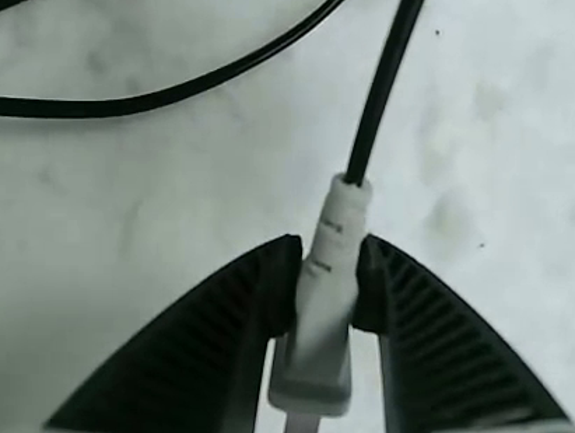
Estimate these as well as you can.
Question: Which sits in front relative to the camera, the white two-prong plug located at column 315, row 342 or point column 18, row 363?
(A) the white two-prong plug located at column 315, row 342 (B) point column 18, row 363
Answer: (A) the white two-prong plug located at column 315, row 342

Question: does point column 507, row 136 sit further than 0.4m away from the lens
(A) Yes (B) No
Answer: (B) No

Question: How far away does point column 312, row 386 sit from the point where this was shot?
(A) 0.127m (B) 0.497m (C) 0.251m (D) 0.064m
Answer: (A) 0.127m

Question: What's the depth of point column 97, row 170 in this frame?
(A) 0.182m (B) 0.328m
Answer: (A) 0.182m

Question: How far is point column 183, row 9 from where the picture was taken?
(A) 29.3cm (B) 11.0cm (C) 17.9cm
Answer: (C) 17.9cm

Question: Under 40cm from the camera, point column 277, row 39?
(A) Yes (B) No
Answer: (A) Yes

